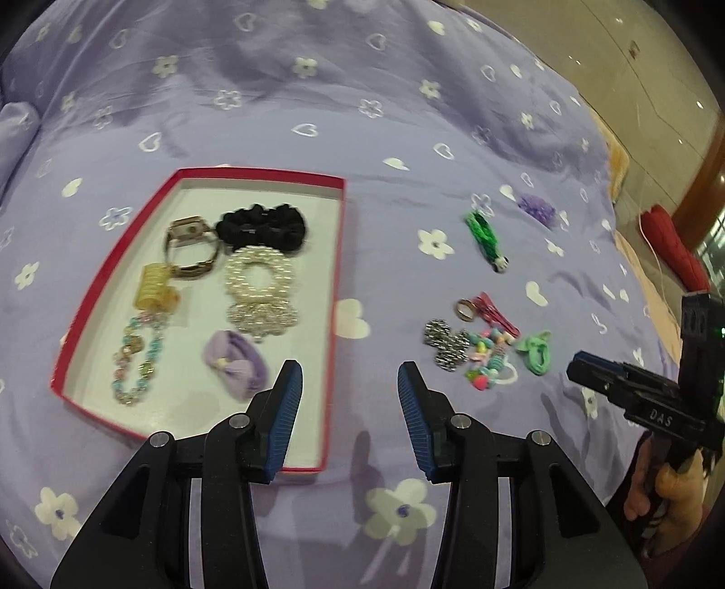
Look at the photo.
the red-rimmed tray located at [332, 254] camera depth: 260 millimetres.
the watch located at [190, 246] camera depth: 238 millimetres.
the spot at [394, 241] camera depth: 286 millimetres.
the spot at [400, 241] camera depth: 287 millimetres.
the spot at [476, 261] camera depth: 296 millimetres.
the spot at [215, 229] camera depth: 234 millimetres.
